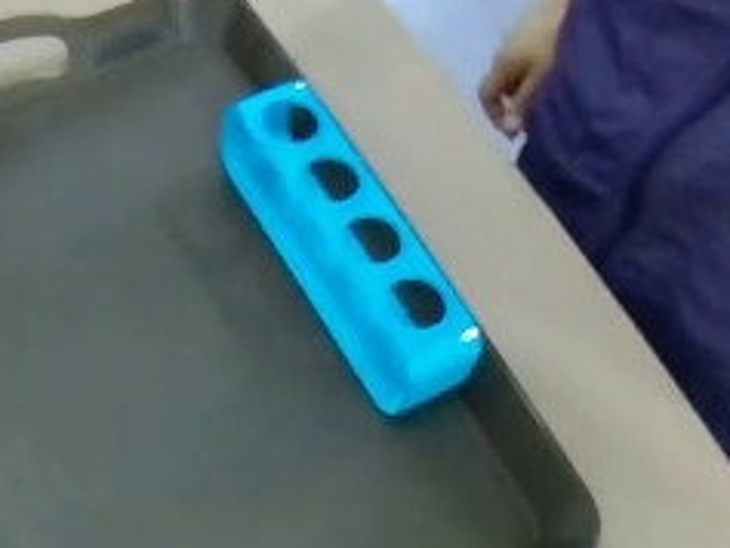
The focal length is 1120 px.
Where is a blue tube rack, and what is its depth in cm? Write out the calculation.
Location: (355, 250)
Edges: (253, 97), (446, 395)
Apparent size = sqrt((446 - 253)**2 + (395 - 97)**2) = 355 px
True size ~ 17.4 cm
Distance from the camera = focal length * true size / apparent size = 1120 * 17.4 / 355 = 54.9 cm
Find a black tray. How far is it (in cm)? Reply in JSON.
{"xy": [121, 466], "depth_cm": 52.3}
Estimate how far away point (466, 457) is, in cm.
52.8
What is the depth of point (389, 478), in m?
0.523
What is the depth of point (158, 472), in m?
0.523
